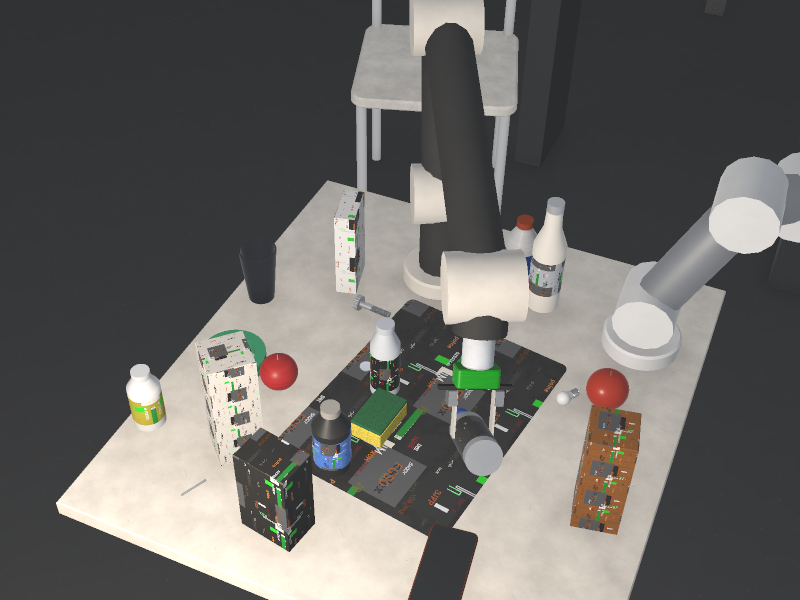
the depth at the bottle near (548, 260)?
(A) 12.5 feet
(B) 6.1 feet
B
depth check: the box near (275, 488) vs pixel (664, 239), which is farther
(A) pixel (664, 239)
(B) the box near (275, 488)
A
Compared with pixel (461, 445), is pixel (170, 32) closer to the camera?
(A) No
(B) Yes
A
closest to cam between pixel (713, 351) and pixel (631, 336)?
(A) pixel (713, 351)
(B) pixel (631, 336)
B
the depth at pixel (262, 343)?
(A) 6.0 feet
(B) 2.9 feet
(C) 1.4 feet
A
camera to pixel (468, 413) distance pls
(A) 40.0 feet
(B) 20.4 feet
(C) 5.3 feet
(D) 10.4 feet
C
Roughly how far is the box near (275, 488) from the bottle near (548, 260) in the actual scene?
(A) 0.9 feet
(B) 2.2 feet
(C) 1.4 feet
B
